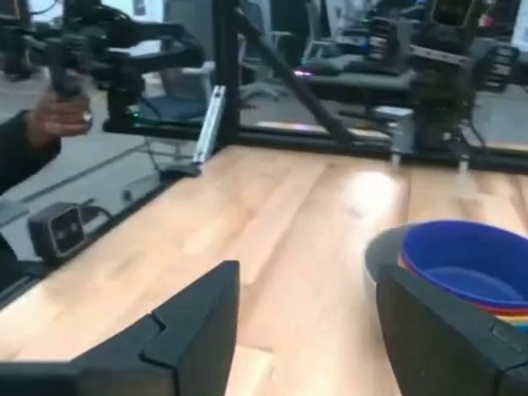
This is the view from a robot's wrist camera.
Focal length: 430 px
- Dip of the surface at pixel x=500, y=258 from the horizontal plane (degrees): 68°
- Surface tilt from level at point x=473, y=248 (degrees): 70°
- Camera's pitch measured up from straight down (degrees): 64°
